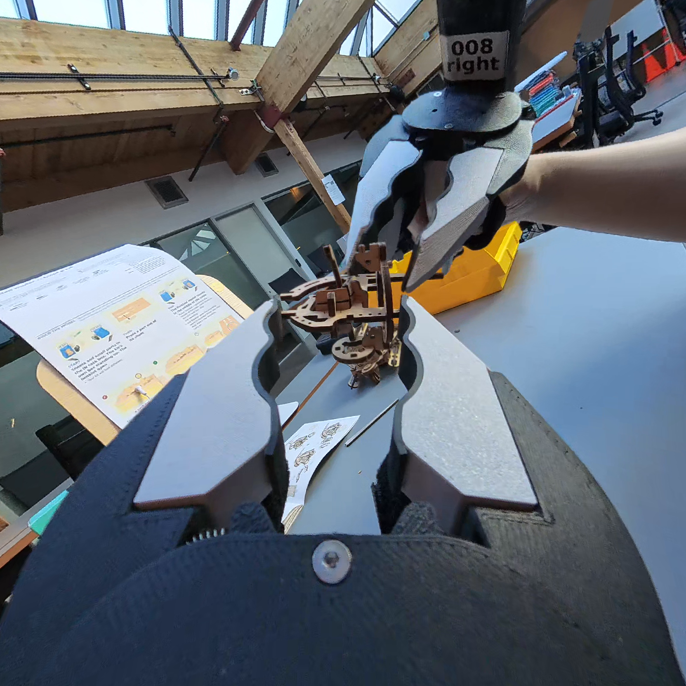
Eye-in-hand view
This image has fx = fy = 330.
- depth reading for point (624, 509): 204 mm
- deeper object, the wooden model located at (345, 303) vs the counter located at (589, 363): the counter
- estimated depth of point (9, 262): 3268 mm
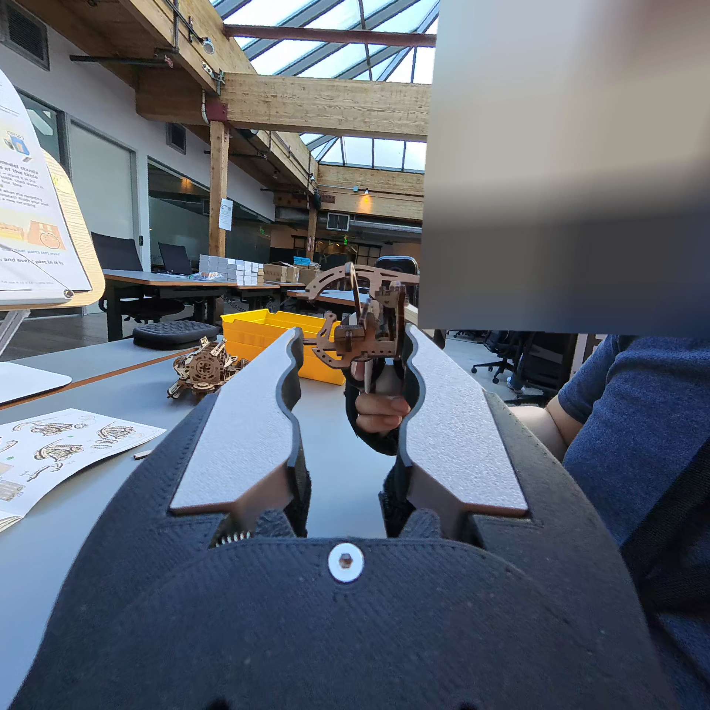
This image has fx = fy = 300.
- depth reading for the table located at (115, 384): 479 mm
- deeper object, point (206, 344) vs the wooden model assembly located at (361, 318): point (206, 344)
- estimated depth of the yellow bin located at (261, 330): 612 mm
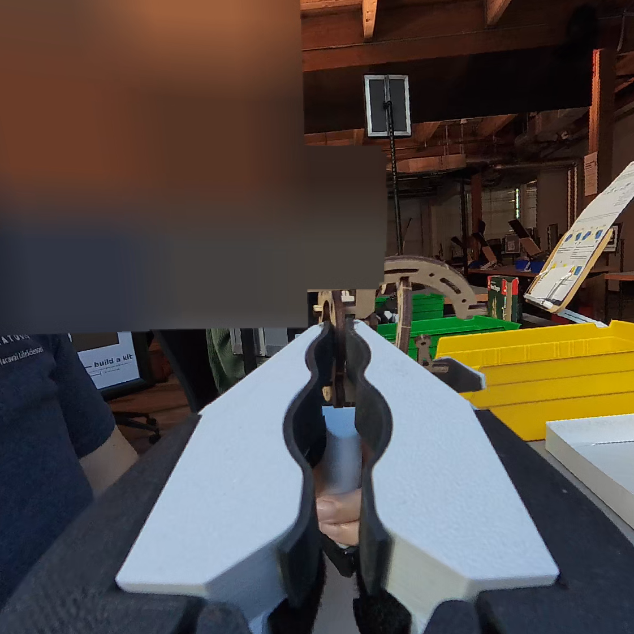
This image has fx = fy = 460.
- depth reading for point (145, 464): 83 mm
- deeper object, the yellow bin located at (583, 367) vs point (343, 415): the yellow bin located at (583, 367)
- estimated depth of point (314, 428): 106 mm
